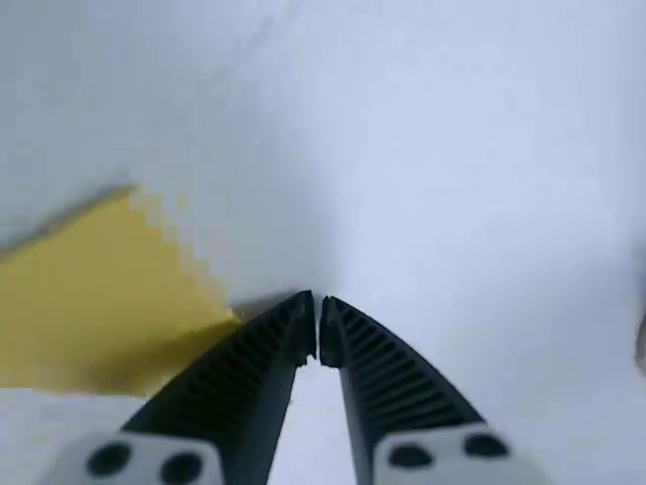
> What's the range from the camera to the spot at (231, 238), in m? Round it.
Around 0.12 metres.
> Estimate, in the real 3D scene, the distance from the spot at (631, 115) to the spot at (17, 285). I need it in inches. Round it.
Around 8 inches.
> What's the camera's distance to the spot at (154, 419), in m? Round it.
Around 0.09 metres.
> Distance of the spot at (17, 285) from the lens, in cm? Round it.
Around 10 centimetres.
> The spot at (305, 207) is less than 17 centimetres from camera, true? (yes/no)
Yes.
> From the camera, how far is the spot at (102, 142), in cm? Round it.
Around 10 centimetres.
